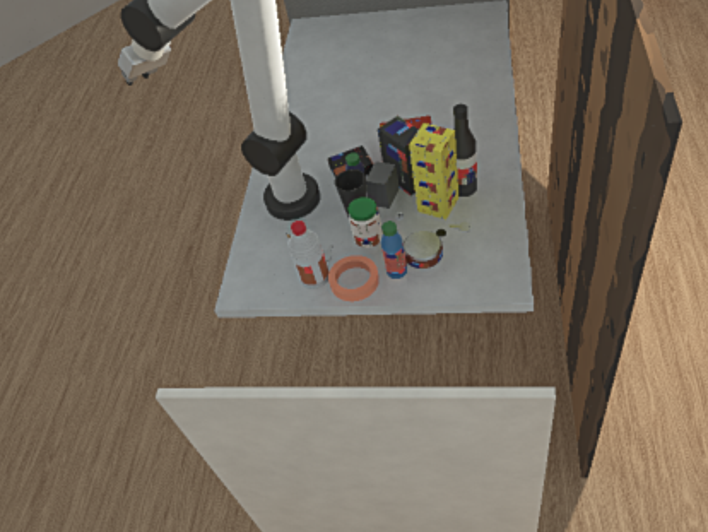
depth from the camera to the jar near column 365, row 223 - 1.45m
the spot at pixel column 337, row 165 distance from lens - 1.66m
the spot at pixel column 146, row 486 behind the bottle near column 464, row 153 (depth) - 0.72m
